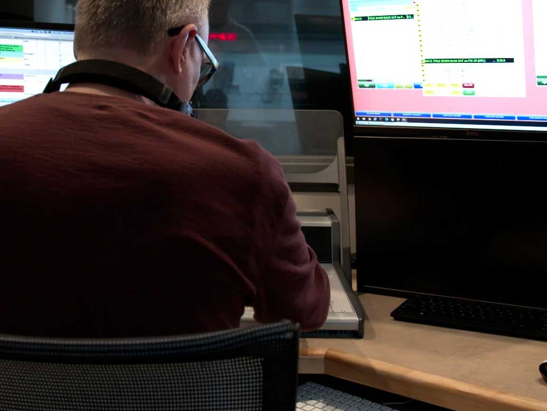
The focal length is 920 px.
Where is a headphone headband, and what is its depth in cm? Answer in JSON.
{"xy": [118, 81], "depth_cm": 126.2}
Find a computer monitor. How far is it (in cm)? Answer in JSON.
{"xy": [481, 48], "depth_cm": 172.2}
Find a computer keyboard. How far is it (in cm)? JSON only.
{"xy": [523, 321], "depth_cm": 162.7}
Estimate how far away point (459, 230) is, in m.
1.81
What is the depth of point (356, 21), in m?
1.83
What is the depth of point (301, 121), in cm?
200.6
